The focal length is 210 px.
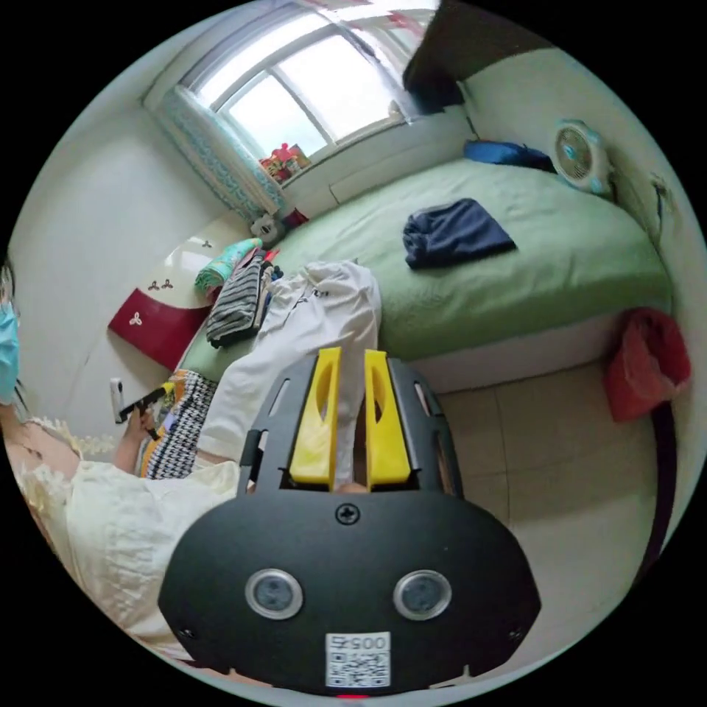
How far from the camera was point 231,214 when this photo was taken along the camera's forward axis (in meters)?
1.571

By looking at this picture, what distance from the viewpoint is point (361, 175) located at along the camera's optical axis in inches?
53.18

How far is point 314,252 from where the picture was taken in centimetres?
88.9

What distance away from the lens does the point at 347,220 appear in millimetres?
1006

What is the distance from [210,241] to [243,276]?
117.6 centimetres

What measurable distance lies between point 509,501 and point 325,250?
1184 mm

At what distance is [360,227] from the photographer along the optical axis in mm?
802

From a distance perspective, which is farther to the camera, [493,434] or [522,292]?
[493,434]

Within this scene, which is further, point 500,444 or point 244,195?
point 244,195

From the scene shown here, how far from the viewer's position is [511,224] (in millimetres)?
358

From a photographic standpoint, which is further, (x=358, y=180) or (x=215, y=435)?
(x=358, y=180)

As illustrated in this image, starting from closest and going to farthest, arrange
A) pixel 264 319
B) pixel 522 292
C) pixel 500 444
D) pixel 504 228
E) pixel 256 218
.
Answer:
pixel 522 292, pixel 504 228, pixel 500 444, pixel 264 319, pixel 256 218

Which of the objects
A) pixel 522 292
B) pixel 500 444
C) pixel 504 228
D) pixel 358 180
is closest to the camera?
pixel 522 292

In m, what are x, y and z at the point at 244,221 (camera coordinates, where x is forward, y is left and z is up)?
(1.675, 1.163, 1.406)

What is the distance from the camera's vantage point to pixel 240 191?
4.681 feet

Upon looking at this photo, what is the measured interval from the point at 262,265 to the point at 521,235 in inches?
37.56

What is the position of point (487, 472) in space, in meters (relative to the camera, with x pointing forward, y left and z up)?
(0.522, -0.423, -0.369)

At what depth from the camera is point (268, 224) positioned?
1.607 m

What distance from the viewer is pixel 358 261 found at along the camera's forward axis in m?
0.598

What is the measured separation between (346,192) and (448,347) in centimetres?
182.2

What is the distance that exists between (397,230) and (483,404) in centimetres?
67.2

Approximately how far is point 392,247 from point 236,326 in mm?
627

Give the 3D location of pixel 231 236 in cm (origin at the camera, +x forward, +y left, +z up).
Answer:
(153.2, 117.1, 112.9)
